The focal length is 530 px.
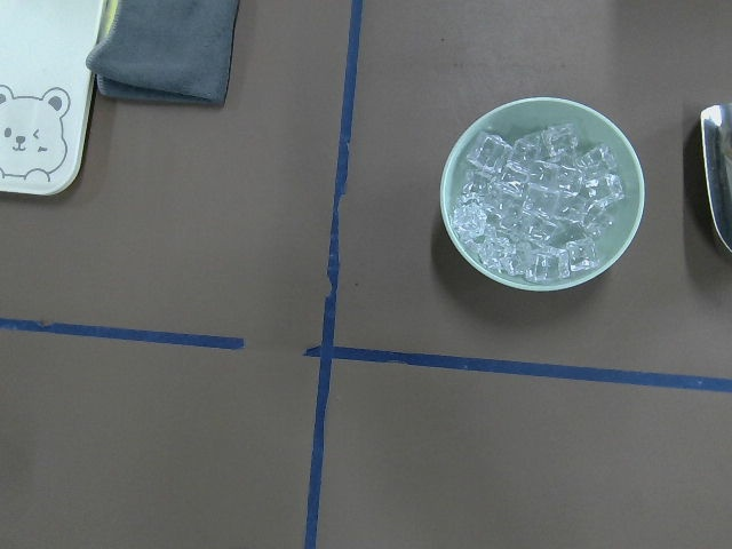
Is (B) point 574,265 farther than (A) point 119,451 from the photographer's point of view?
No

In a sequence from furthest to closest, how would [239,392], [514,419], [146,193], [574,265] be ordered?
[146,193] > [239,392] > [514,419] > [574,265]

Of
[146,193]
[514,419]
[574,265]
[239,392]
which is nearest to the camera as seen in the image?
[574,265]

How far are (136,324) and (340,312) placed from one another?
0.601ft

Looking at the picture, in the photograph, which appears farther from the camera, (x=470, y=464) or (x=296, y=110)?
(x=296, y=110)

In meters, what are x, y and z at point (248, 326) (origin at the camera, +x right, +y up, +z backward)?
(-0.101, -0.046, -0.449)

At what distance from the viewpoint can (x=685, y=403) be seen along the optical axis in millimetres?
390

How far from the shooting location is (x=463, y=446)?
412mm

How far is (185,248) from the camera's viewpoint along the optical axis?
46.4 cm

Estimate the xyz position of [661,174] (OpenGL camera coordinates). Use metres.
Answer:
(0.226, 0.076, -0.406)

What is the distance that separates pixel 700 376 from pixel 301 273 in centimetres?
31.6

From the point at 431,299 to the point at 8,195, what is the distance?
0.408 metres

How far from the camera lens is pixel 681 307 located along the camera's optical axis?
1.299ft

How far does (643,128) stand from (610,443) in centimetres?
24.3

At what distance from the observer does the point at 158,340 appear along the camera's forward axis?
1.512ft

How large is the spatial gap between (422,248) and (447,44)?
6.83 inches

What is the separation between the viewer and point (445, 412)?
0.417 meters

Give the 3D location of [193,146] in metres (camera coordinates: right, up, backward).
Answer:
(-0.155, 0.112, -0.471)

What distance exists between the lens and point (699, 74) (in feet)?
1.337

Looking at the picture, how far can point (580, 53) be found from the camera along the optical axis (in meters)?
0.424

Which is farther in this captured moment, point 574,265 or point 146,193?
point 146,193

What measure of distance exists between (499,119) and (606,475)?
275 mm

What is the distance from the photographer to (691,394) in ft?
1.279
